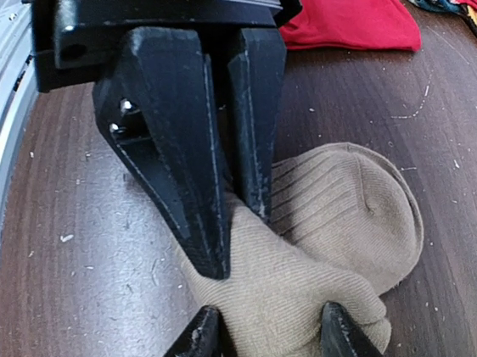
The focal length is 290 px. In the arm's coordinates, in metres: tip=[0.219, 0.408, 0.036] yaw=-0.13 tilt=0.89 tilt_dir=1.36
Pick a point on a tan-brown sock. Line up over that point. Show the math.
Tan-brown sock: at (345, 206)
Going straight down, the gripper lands at: (271, 319)
Error right in the picture ≈ 0.033 m
Error up in the picture ≈ 0.046 m
Picture right, in the arm's axes = (cos(yaw), sin(yaw)) = (cos(-0.13), sin(-0.13)) = (0.992, -0.130)
Picture up, in the arm's axes = (-sin(yaw), cos(yaw)) = (0.130, 0.992)
Move = error right × picture right + error up × picture up = 0.033 × (0.992, -0.130) + 0.046 × (0.130, 0.992) = (0.039, 0.041) m
New position = tip + move = (0.219, 0.408) + (0.039, 0.041) = (0.258, 0.449) m
Length of the move = √(0.039² + 0.041²) = 0.057 m
Lined up before the move (within 0.02 m)? 0.057 ≥ 0.02, so no
